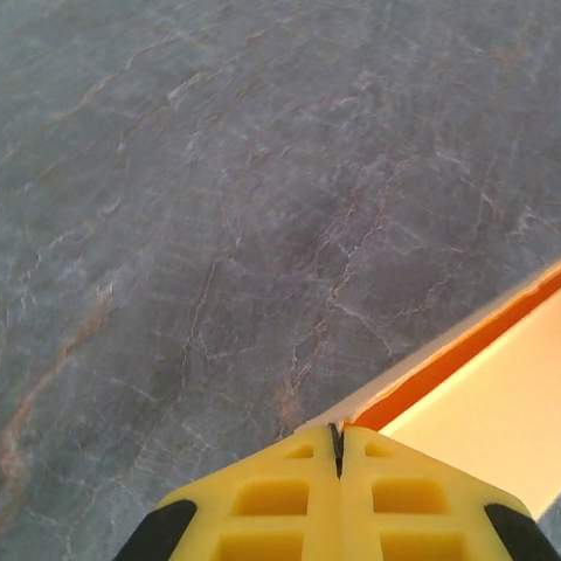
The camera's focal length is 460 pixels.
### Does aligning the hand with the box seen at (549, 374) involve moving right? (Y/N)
Y

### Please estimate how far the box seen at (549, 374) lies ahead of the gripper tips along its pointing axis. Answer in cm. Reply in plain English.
In the pointing direction, the distance still to close between the jaws and the box seen at (549, 374) is 4.4 centimetres.

